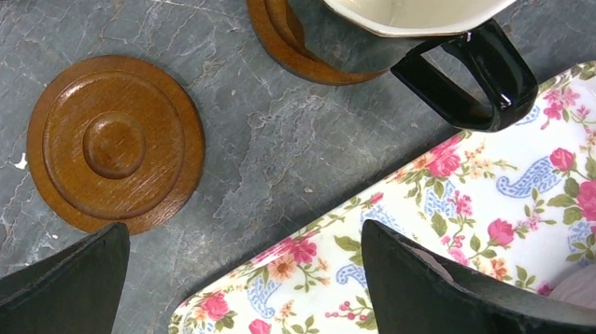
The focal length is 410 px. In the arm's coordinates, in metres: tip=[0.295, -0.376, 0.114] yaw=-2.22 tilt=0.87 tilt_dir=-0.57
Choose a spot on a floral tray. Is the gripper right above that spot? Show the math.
Floral tray: pixel (515, 199)
Going straight down, the gripper lands at: (259, 209)
Offset right in the image ≈ 0.149 m
Offset up in the image ≈ 0.007 m
Image right, in the arm's axes = (cos(yaw), sin(yaw)) = (cos(-2.22), sin(-2.22)) = (-0.605, -0.797)
Image up, in the arm's axes = (-sin(yaw), cos(yaw)) = (0.797, -0.605)
Move = offset right * image right + offset up * image up = 0.149 * (-0.605, -0.797) + 0.007 * (0.797, -0.605) = (-0.085, -0.123) m
Goal = tip + move = (0.295, -0.376) + (-0.085, -0.123) = (0.210, -0.499) m
Distance to move = sqrt((-0.085)^2 + (-0.123)^2) = 0.150 m
Lined up (within 0.02 m)? 0.150 >= 0.02, so no
